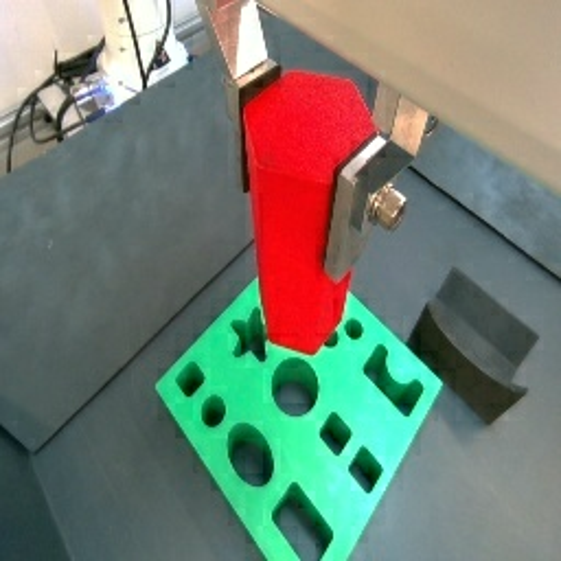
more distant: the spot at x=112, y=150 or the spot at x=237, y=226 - the spot at x=237, y=226
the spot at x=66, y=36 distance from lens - 720 mm
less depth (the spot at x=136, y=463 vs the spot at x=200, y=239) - the spot at x=136, y=463
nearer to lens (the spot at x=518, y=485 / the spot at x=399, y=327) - the spot at x=518, y=485
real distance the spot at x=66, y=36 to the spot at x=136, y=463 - 698 mm
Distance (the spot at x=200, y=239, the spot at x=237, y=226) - 65 mm
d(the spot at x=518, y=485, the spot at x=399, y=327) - 186 mm
